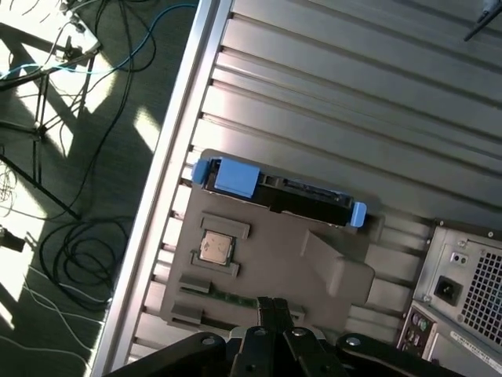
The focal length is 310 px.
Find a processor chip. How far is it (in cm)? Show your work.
Pixel: (215, 245)
Endpoints: (200, 244), (231, 251)
Size in the image = sqrt((231 - 200)**2 + (251 - 244)**2) = 32 px
Physical size ~ 3.5 cm
Depth = focal length * physical size / size in the image = 310 * 3.5 / 32 = 33.9 cm
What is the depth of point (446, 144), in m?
0.370
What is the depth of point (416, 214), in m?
0.373
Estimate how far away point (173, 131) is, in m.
0.358
